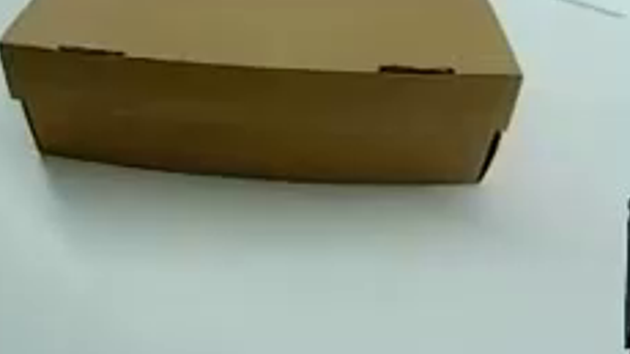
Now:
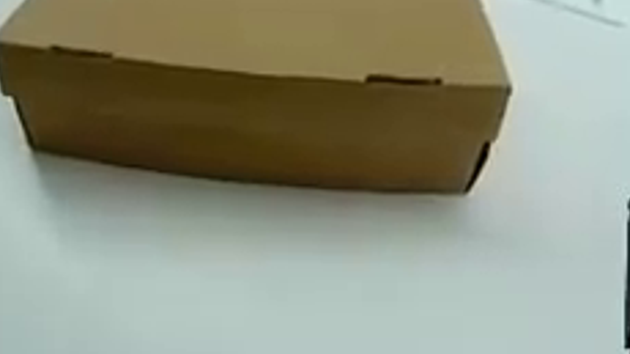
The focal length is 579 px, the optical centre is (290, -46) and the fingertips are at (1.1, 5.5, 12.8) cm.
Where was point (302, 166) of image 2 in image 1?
[311, 160]
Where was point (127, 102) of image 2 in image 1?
[136, 102]
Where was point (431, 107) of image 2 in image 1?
[443, 97]
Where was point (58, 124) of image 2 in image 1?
[66, 125]
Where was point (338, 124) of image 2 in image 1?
[349, 117]
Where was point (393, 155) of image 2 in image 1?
[403, 146]
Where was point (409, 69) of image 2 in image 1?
[421, 60]
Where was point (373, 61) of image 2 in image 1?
[385, 53]
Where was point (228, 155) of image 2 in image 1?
[237, 151]
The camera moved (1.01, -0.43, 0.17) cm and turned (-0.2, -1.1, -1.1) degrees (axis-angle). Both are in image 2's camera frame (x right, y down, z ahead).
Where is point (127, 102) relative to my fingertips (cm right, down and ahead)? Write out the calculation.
Same point in image 1: (136, 102)
Lens distortion: too large to triangulate
Depth ≈ 31.3 cm
Right of the camera ≈ -9.3 cm
Down from the camera ≈ 8.5 cm
From the fingertips = (right, down, depth) - fingertips = (-9.3, 8.5, 31.3) - (1.1, 5.5, 12.8) = (-10.4, 3.0, 18.5) cm
Between the fingers? no
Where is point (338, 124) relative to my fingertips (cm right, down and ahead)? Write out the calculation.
Same point in image 1: (349, 117)
Lens distortion: small
Corrected for the turn = (349, 117) rotated by (0.2, 1.1, 1.1) degrees = (357, 116)
Shift in x = 357 - 338 = 19 px
Pixels from centre = 357 - 290 = 67 px
Depth = (focal length · move right - pixels from centre · move ahead) / shift = (579 · 1.01 - 67 · 0.17) / 19 = (584.79 - 11.39) / 19 = 573.4 / 19 = 30.2 cm
Right of the camera ≈ 2.6 cm
Down from the camera ≈ 9.2 cm
From the fingertips = (right, down, depth) - fingertips = (2.6, 9.2, 30.2) - (1.1, 5.5, 12.8) = (1.5, 3.7, 17.4) cm
Between the fingers? no
